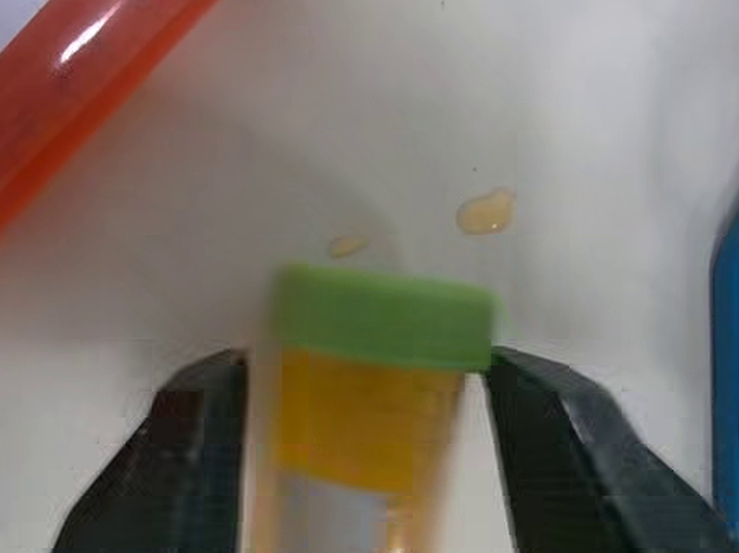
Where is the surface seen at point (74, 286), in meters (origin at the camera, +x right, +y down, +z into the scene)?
(-0.048, 0.002, 0.101)

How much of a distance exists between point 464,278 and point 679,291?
42 mm

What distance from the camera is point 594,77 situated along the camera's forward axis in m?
0.12

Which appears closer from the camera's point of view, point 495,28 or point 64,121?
point 64,121

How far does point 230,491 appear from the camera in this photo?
8.5 cm

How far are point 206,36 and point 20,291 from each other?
51 mm

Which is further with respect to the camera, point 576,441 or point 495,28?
point 495,28

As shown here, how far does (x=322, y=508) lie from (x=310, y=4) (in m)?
0.08

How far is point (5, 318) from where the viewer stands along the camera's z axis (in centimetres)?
9.9

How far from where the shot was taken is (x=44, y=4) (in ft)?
0.26

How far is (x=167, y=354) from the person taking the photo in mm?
102

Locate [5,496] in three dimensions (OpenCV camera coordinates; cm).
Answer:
(-6.0, 3.6, 9.8)

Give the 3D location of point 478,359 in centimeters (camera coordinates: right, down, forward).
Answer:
(1.9, 1.5, 11.3)

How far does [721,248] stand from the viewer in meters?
0.12

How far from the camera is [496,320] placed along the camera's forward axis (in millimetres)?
111

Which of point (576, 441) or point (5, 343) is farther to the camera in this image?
point (5, 343)

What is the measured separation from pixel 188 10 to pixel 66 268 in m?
0.04

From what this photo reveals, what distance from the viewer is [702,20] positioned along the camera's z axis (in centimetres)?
12.3

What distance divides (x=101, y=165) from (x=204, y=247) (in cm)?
2.1

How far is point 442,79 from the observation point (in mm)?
112

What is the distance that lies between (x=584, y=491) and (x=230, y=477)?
4.6 cm
